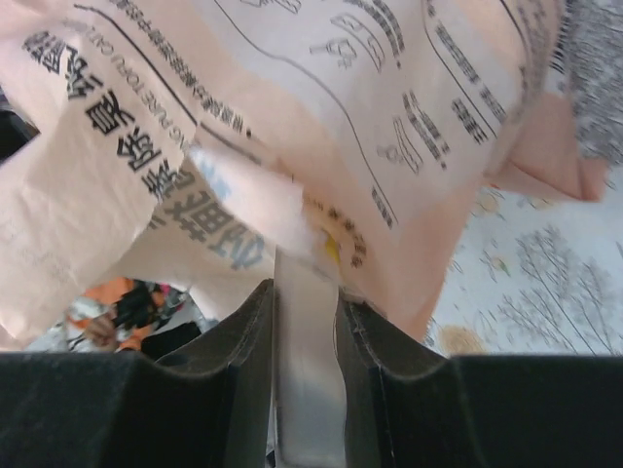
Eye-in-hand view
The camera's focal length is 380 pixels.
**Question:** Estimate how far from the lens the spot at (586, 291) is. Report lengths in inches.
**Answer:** about 8.6 inches

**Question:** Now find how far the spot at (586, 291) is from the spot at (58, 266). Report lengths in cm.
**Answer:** about 26.0 centimetres

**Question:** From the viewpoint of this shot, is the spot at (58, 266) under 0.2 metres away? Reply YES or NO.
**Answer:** YES

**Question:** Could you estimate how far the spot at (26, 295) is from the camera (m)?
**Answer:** about 0.124 metres

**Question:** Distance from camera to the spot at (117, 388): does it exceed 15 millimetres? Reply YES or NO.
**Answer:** YES

